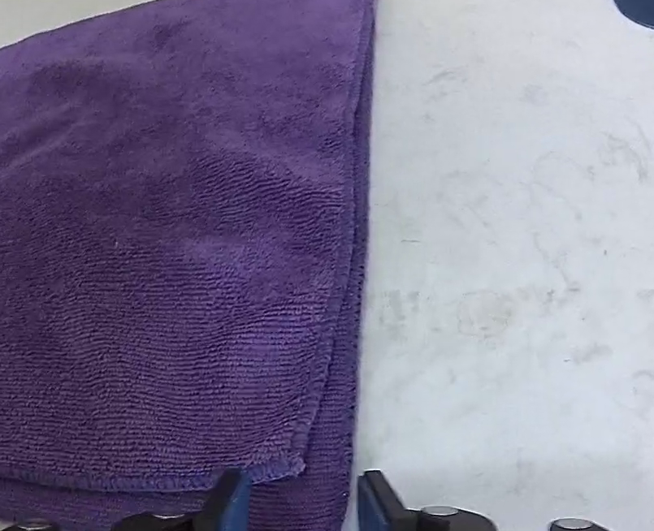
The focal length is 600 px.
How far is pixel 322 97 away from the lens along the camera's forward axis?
269 mm

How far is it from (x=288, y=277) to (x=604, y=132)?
147 mm

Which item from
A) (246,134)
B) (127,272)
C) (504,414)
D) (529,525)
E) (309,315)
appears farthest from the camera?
(246,134)

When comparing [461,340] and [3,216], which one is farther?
[3,216]

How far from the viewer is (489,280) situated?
8.13 inches

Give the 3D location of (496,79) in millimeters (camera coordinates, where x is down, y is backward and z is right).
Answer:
(-87, -266, 78)

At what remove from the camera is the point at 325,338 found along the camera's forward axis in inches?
7.74

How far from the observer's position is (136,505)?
0.179 metres

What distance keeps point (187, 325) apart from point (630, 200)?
0.173 metres

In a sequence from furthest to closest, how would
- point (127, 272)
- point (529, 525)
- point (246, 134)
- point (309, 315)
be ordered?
point (246, 134), point (127, 272), point (309, 315), point (529, 525)

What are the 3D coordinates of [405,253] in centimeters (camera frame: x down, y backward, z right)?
(-0.5, -21.9, 2.8)

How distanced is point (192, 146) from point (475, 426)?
167 mm

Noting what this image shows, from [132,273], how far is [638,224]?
0.193m

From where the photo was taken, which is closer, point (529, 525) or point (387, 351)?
point (529, 525)

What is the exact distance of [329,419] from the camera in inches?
7.23

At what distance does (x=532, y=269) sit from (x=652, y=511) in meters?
0.092

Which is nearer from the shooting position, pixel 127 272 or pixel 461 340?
pixel 461 340

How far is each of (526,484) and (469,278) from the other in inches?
2.92

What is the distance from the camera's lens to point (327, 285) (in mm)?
208

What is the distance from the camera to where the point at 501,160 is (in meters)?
0.237

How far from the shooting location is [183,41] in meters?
0.320

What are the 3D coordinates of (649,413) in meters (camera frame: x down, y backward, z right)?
(0.043, -0.168, 0.102)

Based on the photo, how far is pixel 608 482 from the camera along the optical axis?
0.521ft
